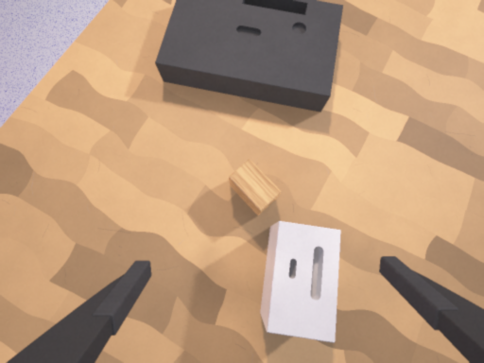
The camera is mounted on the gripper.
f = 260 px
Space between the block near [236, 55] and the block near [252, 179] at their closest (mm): 88
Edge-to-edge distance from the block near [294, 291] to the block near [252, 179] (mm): 17
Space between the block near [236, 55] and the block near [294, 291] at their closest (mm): 142
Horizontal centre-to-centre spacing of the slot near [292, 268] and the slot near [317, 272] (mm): 20
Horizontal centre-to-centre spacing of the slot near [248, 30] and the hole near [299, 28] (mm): 58
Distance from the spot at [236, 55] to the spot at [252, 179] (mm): 143
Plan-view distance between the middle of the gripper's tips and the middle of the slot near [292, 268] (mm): 32
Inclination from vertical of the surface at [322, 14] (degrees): 90
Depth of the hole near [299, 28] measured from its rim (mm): 4
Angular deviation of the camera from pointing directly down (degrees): 14
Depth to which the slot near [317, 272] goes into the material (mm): 13
